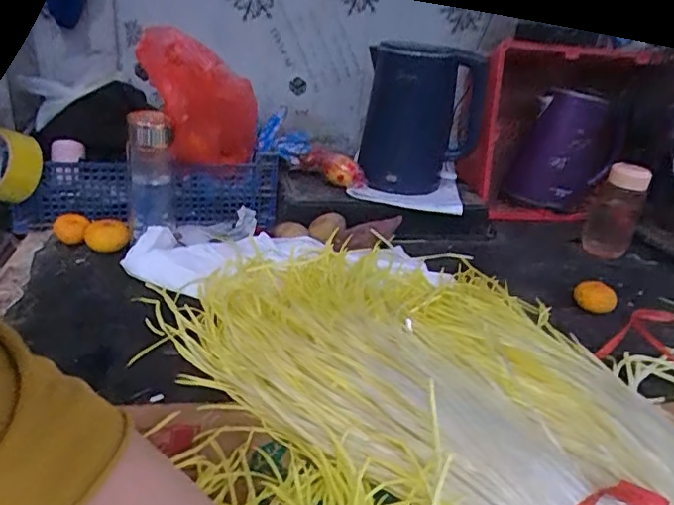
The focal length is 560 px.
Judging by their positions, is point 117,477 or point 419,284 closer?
point 117,477

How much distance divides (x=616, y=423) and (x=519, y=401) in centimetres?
7.9

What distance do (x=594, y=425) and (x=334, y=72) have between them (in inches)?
34.39

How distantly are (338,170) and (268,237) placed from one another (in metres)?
0.19

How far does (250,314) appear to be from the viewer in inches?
25.80

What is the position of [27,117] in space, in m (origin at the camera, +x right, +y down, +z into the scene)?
(-0.534, -0.233, 0.973)

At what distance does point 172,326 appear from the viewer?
0.66 metres

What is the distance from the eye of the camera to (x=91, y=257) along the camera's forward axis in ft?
2.56

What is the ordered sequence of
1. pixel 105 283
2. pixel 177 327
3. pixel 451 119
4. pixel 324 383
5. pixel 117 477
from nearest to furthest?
pixel 117 477
pixel 324 383
pixel 177 327
pixel 105 283
pixel 451 119

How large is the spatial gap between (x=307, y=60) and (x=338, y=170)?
31.3cm

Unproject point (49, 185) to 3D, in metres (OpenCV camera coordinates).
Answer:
(-0.421, -0.098, 0.824)

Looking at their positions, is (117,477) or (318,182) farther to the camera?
(318,182)

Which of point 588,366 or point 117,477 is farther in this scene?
point 588,366

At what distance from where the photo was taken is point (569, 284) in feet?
3.11

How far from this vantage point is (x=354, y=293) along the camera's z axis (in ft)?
2.25

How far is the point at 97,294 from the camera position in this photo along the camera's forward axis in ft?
2.40

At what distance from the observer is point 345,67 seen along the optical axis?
114.6cm

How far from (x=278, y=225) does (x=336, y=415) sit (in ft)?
1.52

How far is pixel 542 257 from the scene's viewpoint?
982 millimetres

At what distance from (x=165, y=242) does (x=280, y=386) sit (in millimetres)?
334

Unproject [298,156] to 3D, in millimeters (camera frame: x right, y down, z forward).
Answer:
(-65, -164, 967)

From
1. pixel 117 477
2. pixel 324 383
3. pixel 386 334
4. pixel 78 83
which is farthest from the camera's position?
pixel 78 83

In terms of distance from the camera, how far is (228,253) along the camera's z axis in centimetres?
78.5
